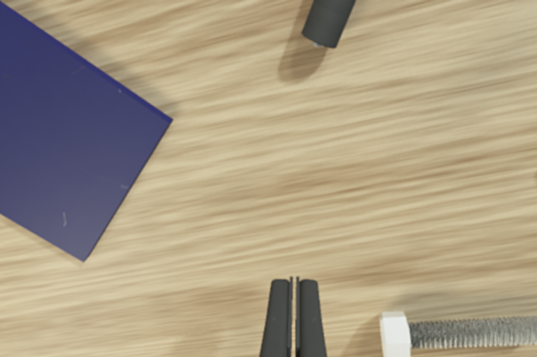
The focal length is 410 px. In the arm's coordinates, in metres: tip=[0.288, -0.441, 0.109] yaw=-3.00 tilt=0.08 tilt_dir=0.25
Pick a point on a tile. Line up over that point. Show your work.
Tile: pixel (53, 132)
Spot straight below the gripper: (303, 218)
Error right in the image ~ -0.081 m
Error up in the image ~ 0.030 m
Image right, in the arm's axes = (cos(yaw), sin(yaw)) = (cos(-3.00), sin(-3.00)) = (-0.990, -0.141)
Image up, in the arm's axes = (-sin(yaw), cos(yaw)) = (0.141, -0.990)
Move = error right * image right + error up * image up = -0.081 * (-0.990, -0.141) + 0.030 * (0.141, -0.990) = (0.084, -0.018) m
Target = tip + move = (0.288, -0.441) + (0.084, -0.018) = (0.372, -0.459) m
Distance to move = sqrt(0.084**2 + (-0.018)**2) = 0.086 m
Lined up to begin with (within 0.02 m)? 0.086 >= 0.02, so no
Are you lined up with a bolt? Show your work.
Bolt: pixel (463, 333)
Spot straight below the gripper: (303, 218)
Error right in the image ~ 0.058 m
Error up in the image ~ -0.038 m
Image right, in the arm's axes = (cos(yaw), sin(yaw)) = (cos(-3.00), sin(-3.00)) = (-0.990, -0.141)
Image up, in the arm's axes = (-sin(yaw), cos(yaw)) = (0.141, -0.990)
Move = error right * image right + error up * image up = 0.058 * (-0.990, -0.141) + (-0.038) * (0.141, -0.990) = (-0.063, 0.029) m
Target = tip + move = (0.288, -0.441) + (-0.063, 0.029) = (0.225, -0.412) m
Distance to move = sqrt((-0.063)**2 + 0.029**2) = 0.069 m
Lined up (within 0.02 m)? 0.069 >= 0.02, so no
